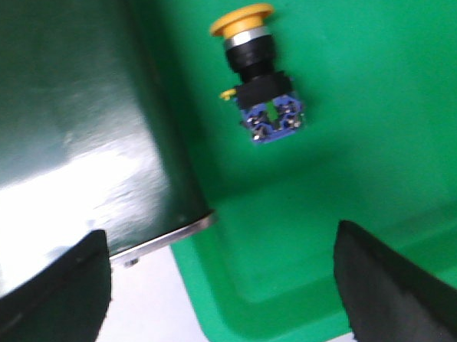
Is the bright green tray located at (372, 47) right of the gripper or left of it? Answer: My answer: right.
how far forward along the tool axis is the bright green tray relative to the finger tips
Measure in millimeters. Answer: 156 millimetres or so.
